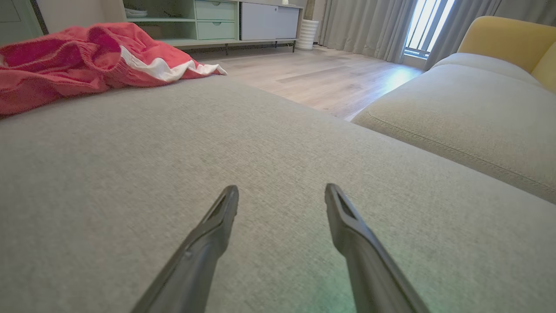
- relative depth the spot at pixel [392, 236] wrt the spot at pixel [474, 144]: -0.7 ft
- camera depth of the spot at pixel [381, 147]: 0.8 ft
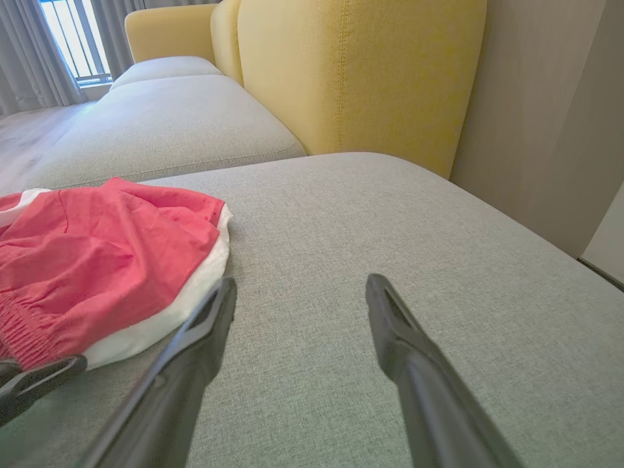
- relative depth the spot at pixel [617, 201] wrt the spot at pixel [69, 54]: -7.5 ft
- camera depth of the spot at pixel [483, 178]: 2.3 ft
